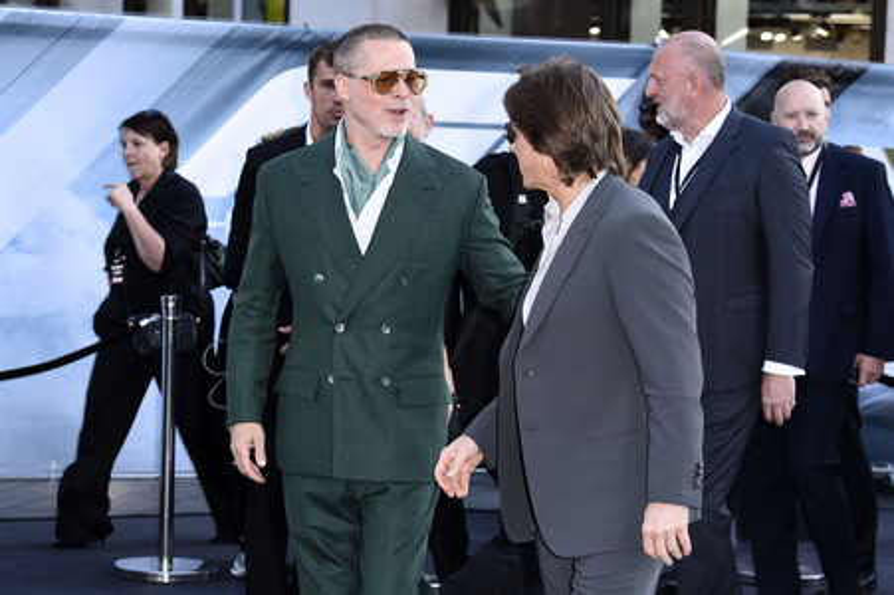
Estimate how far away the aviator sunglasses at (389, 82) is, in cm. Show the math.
Edges: (345, 75), (428, 75)
Physical span ≈ 17.6 cm
Span in the image = 428 - 345 = 83 px
Focal length ≈ 2350 px
Depth = focal length · physical span / span in the image = 2350 · 17.6 / 83 = 498.3 cm
